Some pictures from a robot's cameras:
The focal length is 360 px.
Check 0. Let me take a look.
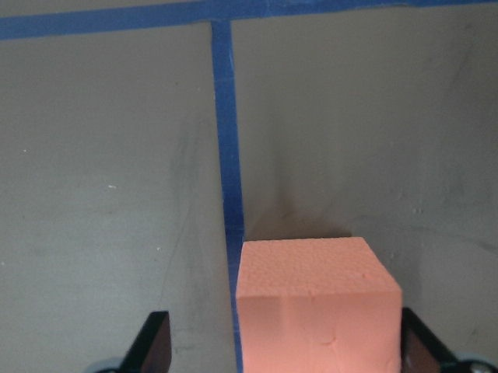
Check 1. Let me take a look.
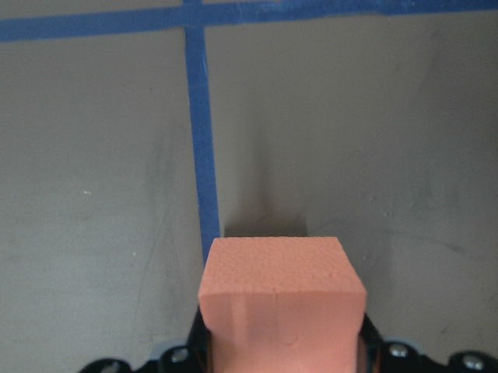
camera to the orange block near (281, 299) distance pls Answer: Approximately 12 cm.
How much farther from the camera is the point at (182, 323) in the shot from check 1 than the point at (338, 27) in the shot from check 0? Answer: 3 cm.
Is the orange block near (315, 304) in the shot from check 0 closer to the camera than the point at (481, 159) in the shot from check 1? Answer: Yes.
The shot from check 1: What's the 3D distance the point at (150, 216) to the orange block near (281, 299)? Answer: Approximately 9 cm.
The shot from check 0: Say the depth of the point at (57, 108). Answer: Approximately 17 cm.
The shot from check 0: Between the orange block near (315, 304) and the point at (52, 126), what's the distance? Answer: Approximately 15 cm.
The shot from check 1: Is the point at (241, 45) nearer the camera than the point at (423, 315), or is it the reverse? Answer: The point at (241, 45).
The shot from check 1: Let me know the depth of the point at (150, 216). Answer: Approximately 18 cm.
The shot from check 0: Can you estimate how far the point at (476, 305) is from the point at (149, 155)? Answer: Approximately 19 cm.
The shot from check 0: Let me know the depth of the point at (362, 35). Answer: Approximately 17 cm.
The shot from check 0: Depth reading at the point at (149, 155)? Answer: Approximately 18 cm.
